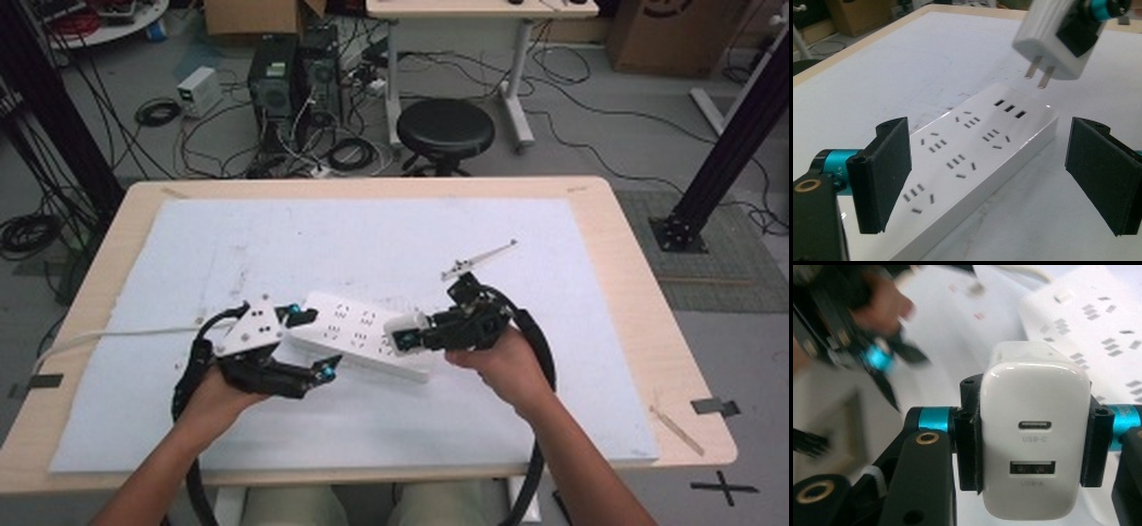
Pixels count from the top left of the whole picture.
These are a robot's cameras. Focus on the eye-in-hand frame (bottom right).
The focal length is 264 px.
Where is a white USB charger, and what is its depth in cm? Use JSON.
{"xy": [1030, 386], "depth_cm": 8.0}
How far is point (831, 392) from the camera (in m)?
1.84
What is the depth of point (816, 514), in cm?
5.1
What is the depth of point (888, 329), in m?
0.22
